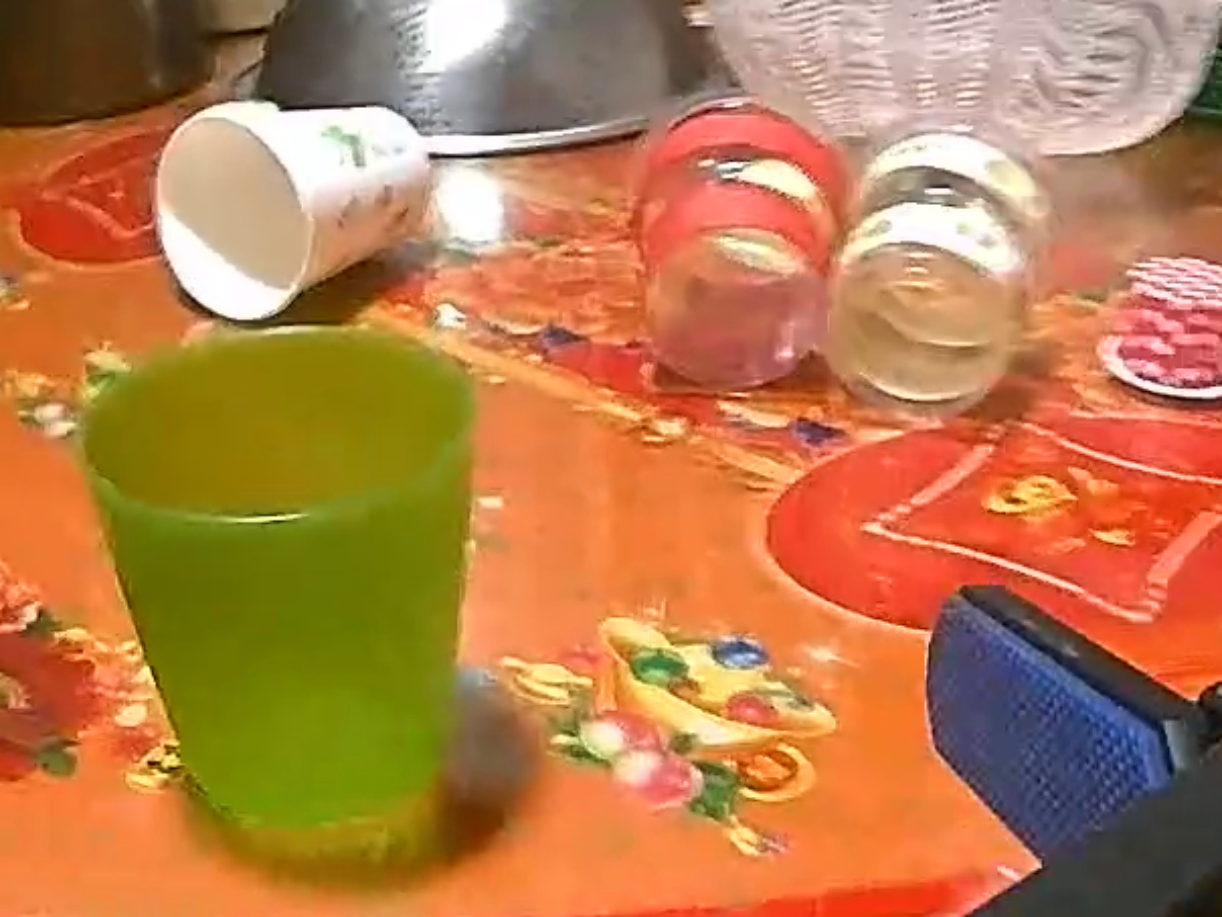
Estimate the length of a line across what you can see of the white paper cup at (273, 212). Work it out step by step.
Physical span ≈ 9.4 cm
Edges: (152, 212), (423, 212)
Span in pixels = 423 - 152 = 271 px
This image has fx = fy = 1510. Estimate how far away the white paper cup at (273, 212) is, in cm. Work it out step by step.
Depth = focal length · physical span / span in pixels = 1510 · 9.4 / 271 = 52.4 cm
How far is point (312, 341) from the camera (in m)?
0.294
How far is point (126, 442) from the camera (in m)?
0.275
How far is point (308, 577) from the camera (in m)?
0.242
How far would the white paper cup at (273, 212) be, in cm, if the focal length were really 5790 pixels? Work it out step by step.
Depth = focal length · physical span / span in pixels = 5790 · 9.4 / 271 = 200.8 cm
